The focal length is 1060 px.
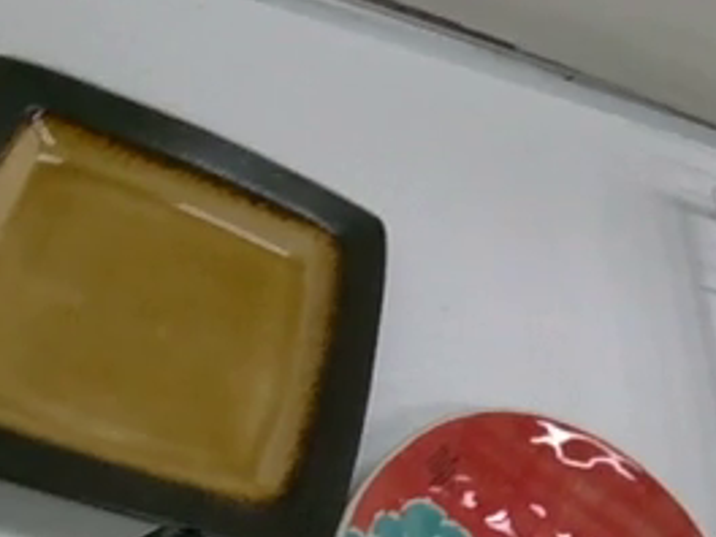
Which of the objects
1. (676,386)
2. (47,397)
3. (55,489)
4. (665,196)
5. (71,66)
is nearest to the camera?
(55,489)

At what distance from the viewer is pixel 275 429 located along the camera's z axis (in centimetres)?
45.8

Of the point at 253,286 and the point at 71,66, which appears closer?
the point at 253,286

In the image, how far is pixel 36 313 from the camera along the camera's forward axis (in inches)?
17.65

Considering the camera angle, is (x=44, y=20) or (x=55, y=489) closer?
(x=55, y=489)

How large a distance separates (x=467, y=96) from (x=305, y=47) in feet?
0.339

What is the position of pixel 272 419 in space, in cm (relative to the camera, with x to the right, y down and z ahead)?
(-3.6, 6.5, 46.1)

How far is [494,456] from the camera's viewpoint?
483 mm

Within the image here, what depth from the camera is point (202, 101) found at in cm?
56.1

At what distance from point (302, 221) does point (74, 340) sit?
0.125 m

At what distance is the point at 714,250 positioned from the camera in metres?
0.677

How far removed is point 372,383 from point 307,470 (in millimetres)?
73

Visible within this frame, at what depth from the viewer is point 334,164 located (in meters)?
0.576

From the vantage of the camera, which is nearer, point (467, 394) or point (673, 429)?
point (467, 394)

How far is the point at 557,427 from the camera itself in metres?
0.503

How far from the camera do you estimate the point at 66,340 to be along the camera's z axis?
0.446m

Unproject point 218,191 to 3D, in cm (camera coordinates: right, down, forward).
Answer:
(-6.3, -3.4, 51.4)

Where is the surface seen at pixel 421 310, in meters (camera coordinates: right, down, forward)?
(0.033, 0.022, 0.543)

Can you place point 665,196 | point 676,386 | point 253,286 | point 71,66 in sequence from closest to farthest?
point 253,286
point 71,66
point 676,386
point 665,196

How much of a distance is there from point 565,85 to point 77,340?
0.398m

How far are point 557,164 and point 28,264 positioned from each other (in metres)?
0.328

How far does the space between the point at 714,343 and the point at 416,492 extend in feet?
0.856

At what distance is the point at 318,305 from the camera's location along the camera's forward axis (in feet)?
1.649
